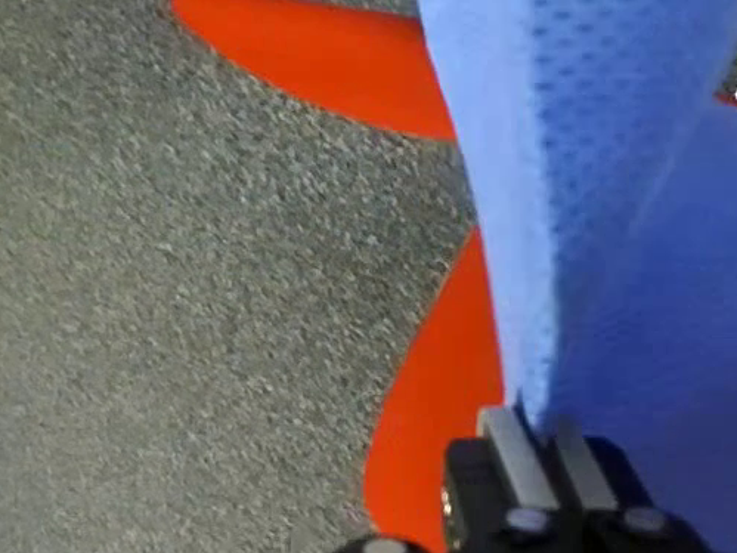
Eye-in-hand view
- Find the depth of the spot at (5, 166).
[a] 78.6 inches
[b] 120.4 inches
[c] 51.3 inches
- [a]
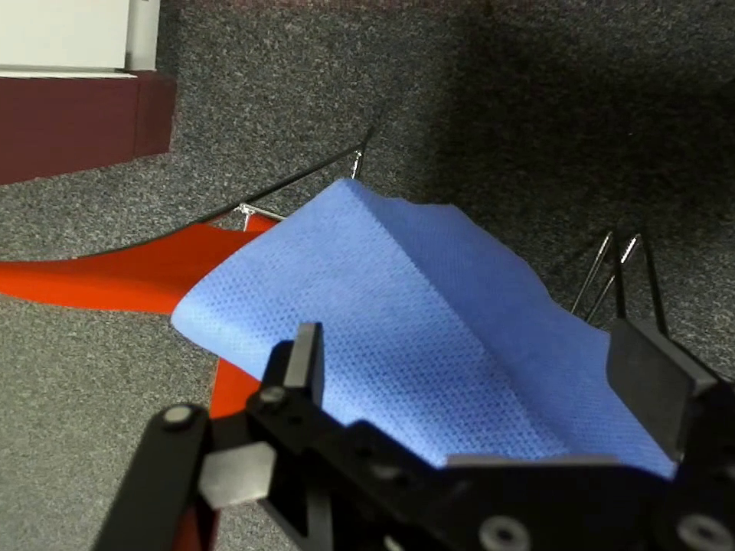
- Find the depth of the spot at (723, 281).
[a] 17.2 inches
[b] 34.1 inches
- [b]
